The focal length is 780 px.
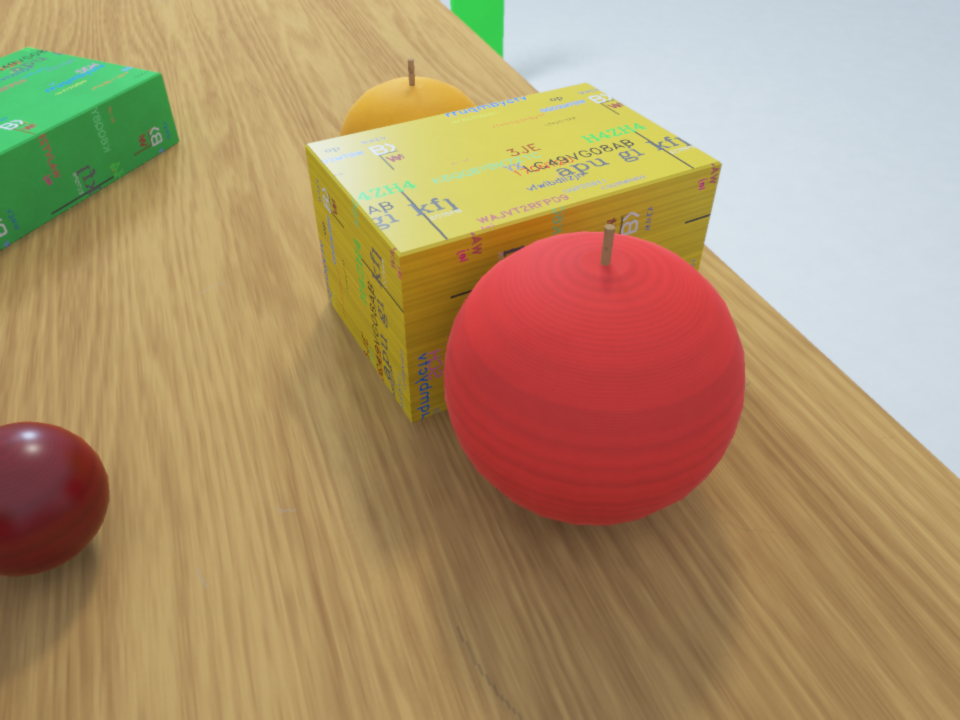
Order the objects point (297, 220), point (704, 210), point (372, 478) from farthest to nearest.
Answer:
point (297, 220)
point (704, 210)
point (372, 478)

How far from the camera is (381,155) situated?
255 mm

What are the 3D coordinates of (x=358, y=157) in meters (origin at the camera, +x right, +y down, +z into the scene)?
(-0.039, -0.066, 0.254)

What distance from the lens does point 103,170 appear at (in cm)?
36.8

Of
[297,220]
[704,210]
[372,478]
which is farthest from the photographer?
[297,220]

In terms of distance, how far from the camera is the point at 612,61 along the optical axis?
2.710m

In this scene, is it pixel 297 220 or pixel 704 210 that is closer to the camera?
pixel 704 210

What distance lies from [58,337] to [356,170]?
0.435 feet

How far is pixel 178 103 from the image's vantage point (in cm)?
44.6

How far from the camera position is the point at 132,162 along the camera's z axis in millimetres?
382

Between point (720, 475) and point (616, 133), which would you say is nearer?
point (720, 475)

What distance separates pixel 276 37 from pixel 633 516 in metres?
0.456

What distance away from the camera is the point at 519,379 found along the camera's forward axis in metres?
0.182

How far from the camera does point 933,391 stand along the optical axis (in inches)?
57.06

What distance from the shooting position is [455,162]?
9.91 inches

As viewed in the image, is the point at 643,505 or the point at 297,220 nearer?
the point at 643,505

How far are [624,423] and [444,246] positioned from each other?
74 millimetres

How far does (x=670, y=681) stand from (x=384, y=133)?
191 millimetres

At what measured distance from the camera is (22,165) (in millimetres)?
328

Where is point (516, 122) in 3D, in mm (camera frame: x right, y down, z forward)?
(13, -83, 275)

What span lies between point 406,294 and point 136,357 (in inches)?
4.67

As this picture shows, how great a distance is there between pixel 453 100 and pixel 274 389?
0.136 meters

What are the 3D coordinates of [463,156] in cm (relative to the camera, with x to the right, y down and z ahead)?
(-0.5, -6.6, 25.5)
